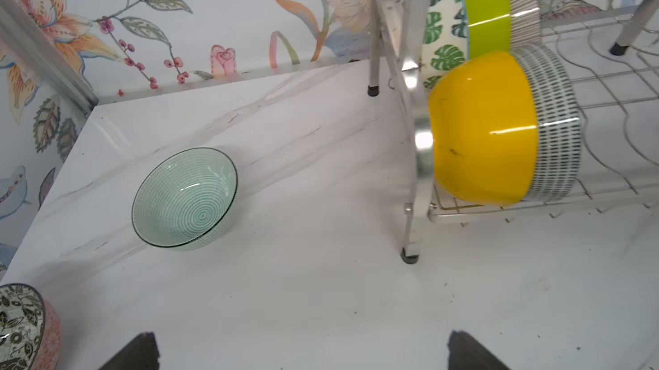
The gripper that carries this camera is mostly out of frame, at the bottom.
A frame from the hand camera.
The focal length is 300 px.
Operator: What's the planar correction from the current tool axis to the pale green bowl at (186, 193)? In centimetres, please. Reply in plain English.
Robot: To line the gripper up with the pale green bowl at (186, 193) in its own frame, it should move 13.4 cm left and 8.7 cm down.
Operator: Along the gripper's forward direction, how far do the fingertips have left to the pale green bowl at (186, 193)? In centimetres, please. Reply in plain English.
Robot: Along where the gripper points, the separation between its tips and the pale green bowl at (186, 193) is 25.5 cm.
